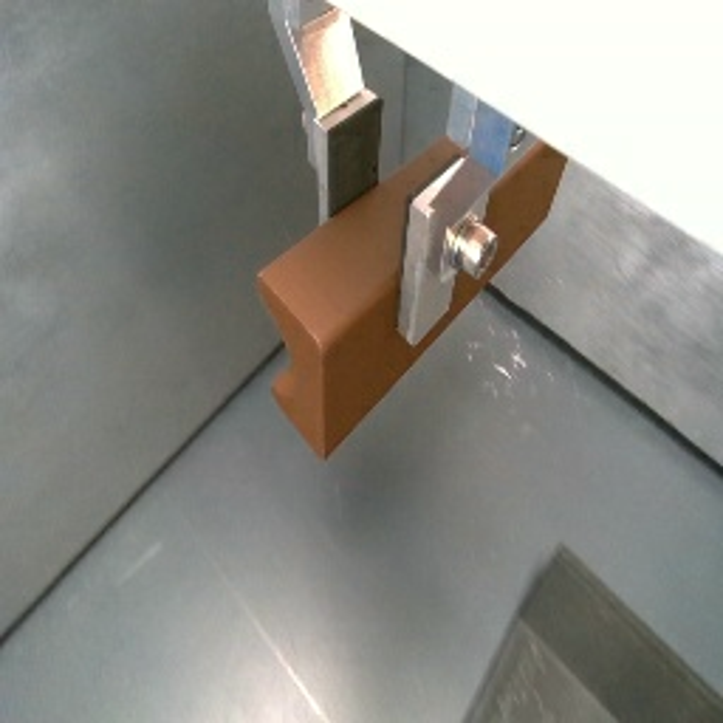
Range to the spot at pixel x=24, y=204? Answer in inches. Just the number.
9.4
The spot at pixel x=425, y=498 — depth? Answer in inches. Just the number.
11.2
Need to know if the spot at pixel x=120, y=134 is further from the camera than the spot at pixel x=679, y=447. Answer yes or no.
No.
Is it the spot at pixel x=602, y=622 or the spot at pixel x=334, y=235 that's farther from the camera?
spot at pixel x=602, y=622
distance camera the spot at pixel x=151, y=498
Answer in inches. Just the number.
11.1
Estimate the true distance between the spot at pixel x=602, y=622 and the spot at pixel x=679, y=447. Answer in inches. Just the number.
5.3
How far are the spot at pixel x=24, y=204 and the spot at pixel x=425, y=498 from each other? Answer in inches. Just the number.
10.4
